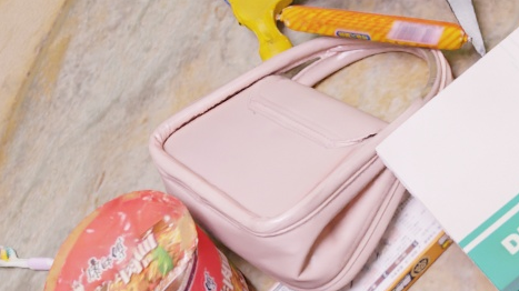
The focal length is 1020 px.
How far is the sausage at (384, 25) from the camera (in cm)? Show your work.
Edges: (277, 16), (468, 39)
Physical size ≈ 15.1 cm
Size in the image = √((468 - 277)² + (39 - 16)²) = 192 px
Depth = focal length × physical size / size in the image = 1020 × 15.1 / 192 = 80.2 cm
